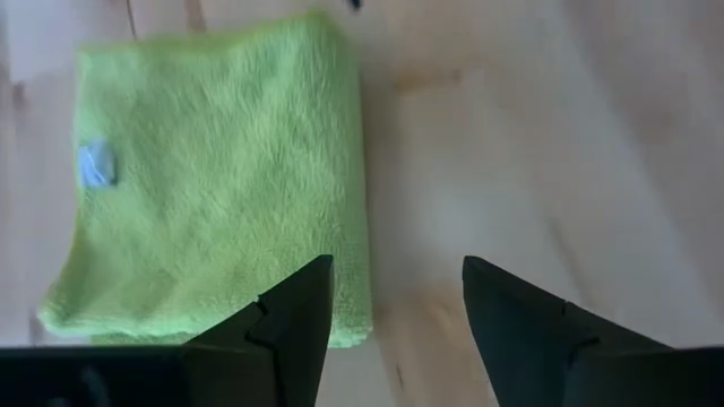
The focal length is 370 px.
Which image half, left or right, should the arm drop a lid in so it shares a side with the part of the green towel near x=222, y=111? left
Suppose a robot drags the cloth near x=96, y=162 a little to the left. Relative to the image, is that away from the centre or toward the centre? away from the centre
